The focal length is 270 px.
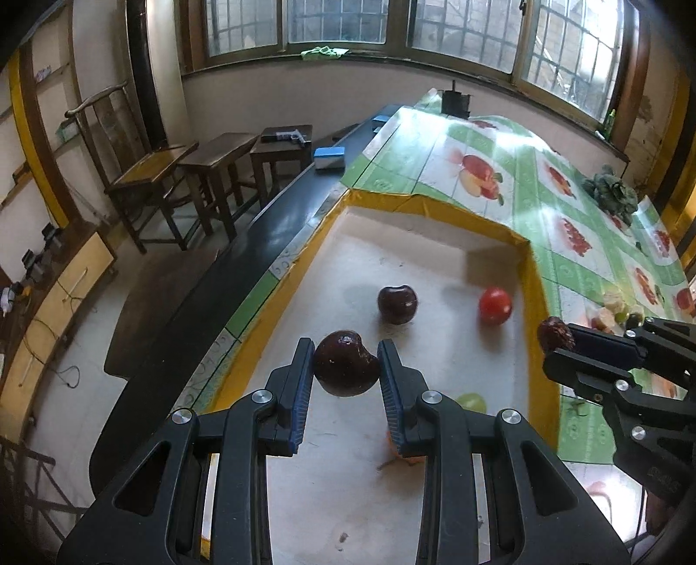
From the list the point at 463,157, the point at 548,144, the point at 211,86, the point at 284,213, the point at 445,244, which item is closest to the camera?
the point at 445,244

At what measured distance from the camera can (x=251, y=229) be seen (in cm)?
26.2

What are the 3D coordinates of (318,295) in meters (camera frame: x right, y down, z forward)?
(-0.021, 0.009, 0.208)

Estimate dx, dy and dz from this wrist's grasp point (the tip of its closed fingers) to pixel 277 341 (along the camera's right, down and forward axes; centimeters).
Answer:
(-4.7, 0.5, 4.9)

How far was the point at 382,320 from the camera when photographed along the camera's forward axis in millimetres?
200

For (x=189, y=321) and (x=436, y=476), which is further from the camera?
(x=189, y=321)

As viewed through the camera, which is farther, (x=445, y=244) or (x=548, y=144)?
(x=548, y=144)

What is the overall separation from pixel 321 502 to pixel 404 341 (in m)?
0.126

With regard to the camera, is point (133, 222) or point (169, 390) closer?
point (169, 390)

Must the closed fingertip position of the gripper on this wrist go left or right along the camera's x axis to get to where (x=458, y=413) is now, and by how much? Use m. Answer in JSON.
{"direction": "right", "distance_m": 0.035}

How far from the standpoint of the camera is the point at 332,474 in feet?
0.433

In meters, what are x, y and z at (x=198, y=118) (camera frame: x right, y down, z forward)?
(-1.002, -1.133, 1.381)

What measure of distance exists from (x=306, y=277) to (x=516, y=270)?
199 millimetres

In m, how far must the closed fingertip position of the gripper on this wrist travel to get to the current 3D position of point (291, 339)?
0.066

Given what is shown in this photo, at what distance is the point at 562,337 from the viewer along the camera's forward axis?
10.2 cm

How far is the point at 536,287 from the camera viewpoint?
182 mm

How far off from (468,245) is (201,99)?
1.901 meters

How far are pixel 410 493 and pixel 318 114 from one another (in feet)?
5.115

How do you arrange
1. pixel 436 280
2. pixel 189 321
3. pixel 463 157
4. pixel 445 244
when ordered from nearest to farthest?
pixel 189 321, pixel 436 280, pixel 445 244, pixel 463 157

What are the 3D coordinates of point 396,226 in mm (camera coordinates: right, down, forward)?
(51, -57, 256)

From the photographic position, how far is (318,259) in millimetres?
227

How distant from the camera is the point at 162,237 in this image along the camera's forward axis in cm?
129.4

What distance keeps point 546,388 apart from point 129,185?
150.3 centimetres

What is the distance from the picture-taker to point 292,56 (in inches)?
40.26

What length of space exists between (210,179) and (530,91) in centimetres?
161.5

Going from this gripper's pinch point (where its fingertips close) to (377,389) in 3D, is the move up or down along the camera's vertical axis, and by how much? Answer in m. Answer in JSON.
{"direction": "down", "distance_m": 0.035}

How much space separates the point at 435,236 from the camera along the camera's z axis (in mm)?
248
